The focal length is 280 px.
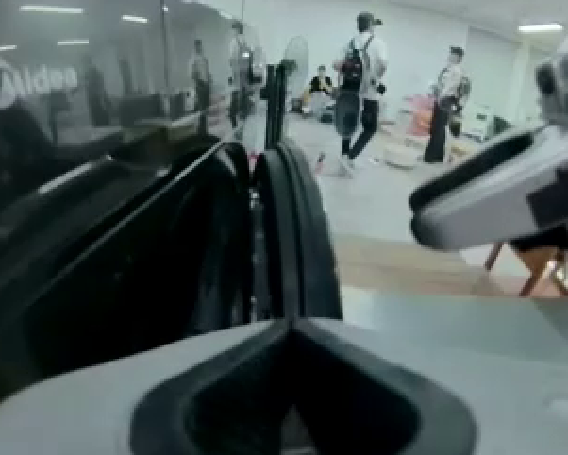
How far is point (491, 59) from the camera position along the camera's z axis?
3.975 metres

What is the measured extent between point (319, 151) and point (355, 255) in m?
2.043

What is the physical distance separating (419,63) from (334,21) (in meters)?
1.696

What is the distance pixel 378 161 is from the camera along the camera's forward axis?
10.932ft

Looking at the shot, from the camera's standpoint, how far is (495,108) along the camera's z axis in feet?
14.343

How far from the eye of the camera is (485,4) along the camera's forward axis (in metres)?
3.267

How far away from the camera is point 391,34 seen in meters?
4.071

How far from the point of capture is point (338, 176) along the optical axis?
9.037 feet

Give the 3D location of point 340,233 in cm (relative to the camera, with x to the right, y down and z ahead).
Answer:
(37.4, 4.1, 187.2)

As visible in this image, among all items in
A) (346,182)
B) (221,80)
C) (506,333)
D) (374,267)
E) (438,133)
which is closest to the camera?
(221,80)

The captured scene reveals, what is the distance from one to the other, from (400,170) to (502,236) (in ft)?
10.876

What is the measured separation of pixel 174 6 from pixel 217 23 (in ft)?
0.249

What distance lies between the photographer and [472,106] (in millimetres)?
4465

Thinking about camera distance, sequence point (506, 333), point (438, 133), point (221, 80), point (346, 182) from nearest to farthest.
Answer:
point (221, 80) → point (506, 333) → point (346, 182) → point (438, 133)

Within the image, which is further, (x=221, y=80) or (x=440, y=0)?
(x=440, y=0)

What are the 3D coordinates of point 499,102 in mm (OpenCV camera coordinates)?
(4127, -2221, 4307)

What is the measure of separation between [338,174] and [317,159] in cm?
43.1

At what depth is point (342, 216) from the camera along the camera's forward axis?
2067mm

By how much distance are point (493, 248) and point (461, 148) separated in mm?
1907

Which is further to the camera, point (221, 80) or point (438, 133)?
point (438, 133)

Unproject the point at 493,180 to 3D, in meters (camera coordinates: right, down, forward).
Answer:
(0.105, -0.020, 0.123)

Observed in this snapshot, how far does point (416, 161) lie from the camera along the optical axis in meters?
3.342

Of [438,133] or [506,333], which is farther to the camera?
[438,133]
